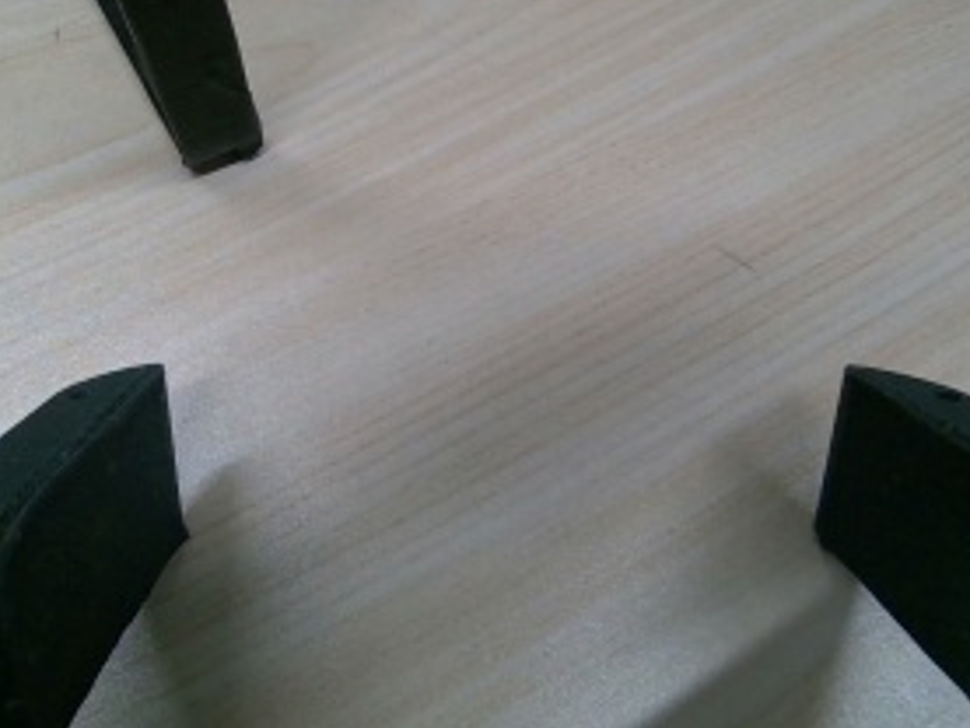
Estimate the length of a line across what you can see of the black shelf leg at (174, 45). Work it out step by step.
True size: about 1.6 cm
Endpoints: (136, 65), (230, 18)
Size in pixels = sqrt((230 - 136)^2 + (65 - 18)^2) = 105 px
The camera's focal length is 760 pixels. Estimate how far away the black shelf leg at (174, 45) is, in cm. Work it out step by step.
Distance = focal length * true size / size in pixels = 760 * 1.6 / 105 = 11.6 cm
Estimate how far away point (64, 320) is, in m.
0.122
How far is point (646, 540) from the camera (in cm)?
10.7
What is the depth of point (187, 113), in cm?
11.9
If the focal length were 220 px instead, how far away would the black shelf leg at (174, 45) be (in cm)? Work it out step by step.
Distance = focal length * true size / size in pixels = 220 * 1.6 / 105 = 3.4 cm
